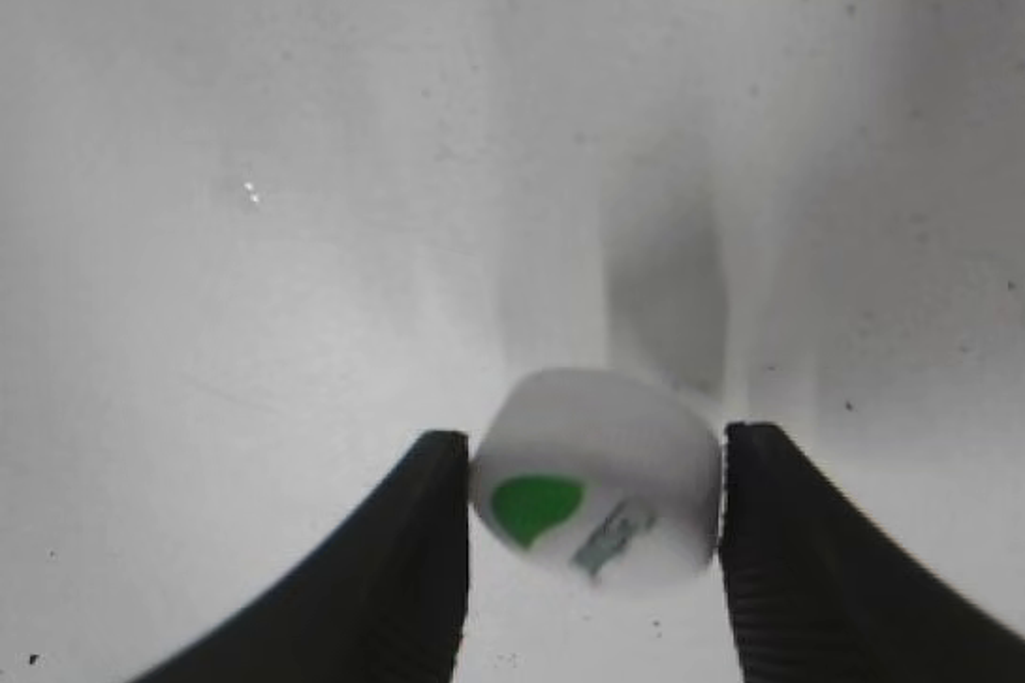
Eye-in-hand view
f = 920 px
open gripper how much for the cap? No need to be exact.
3 centimetres
